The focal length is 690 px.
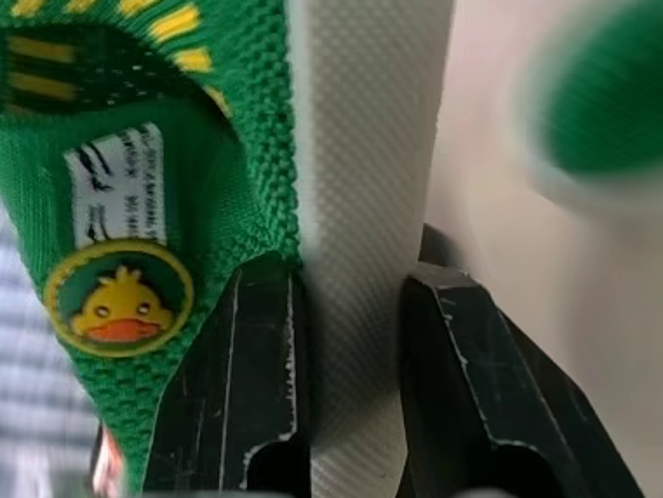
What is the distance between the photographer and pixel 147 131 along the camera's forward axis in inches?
4.94

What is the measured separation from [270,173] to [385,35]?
2.6cm

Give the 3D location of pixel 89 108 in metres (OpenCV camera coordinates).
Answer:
(-0.047, -0.027, 0.130)

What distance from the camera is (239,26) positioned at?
0.089 m

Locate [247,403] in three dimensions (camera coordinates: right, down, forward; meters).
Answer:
(-0.008, 0.015, 0.064)

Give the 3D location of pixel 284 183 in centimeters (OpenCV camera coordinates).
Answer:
(-0.6, -0.9, 9.2)

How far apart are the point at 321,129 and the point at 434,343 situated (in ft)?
0.089

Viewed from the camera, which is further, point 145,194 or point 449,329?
point 145,194

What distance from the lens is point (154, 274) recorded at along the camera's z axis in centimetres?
12.2

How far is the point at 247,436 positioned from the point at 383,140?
36 millimetres

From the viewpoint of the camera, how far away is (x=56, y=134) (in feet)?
0.410

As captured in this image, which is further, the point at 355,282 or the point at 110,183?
the point at 110,183

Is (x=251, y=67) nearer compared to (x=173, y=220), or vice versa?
(x=251, y=67)

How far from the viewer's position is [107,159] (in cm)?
12.3

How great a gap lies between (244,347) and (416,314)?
2.4 centimetres

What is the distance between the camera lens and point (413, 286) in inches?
3.43

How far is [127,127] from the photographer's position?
0.126 m

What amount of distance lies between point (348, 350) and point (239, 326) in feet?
0.066

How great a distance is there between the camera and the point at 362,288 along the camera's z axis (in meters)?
0.085

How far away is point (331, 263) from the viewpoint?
83mm

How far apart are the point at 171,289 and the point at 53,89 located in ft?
0.151
